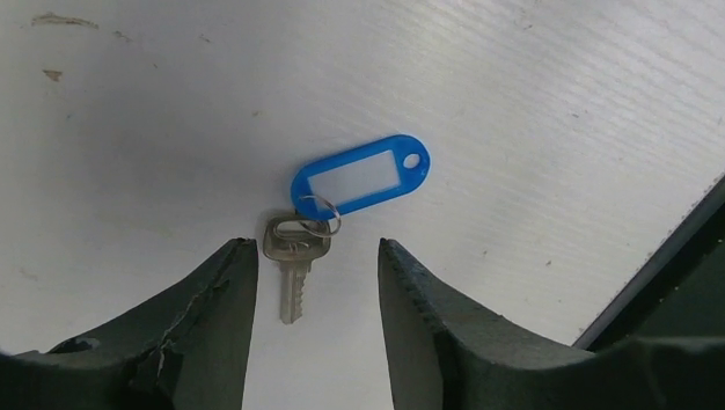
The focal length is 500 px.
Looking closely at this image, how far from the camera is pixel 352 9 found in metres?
0.14

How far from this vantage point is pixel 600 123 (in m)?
0.18

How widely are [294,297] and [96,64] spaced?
0.358ft

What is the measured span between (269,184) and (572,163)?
0.11 metres

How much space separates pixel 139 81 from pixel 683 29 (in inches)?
6.75

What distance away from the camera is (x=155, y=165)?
16.0cm

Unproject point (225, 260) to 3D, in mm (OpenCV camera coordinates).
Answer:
(-33, 13, 118)

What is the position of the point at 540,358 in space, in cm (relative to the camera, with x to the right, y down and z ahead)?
(2.3, 2.0, 6.7)

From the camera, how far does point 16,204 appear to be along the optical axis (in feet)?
0.52

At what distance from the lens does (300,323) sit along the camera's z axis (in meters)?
0.21

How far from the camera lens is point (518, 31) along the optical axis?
15.7 centimetres

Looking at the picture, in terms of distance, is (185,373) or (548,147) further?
(548,147)

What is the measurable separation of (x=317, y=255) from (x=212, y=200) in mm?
44

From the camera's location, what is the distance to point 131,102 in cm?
14.8

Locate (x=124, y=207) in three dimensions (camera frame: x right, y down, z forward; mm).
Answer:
(-82, 1, 166)

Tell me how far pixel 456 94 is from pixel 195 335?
118mm

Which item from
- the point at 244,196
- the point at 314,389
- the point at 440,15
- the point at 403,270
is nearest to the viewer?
the point at 403,270

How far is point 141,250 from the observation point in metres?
0.18

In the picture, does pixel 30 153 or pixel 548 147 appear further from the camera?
pixel 548 147

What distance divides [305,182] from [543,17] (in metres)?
0.09

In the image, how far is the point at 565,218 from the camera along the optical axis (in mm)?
200

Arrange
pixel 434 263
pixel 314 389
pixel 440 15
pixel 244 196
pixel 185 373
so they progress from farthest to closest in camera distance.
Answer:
1. pixel 314 389
2. pixel 434 263
3. pixel 244 196
4. pixel 440 15
5. pixel 185 373

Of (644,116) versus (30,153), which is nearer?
(30,153)
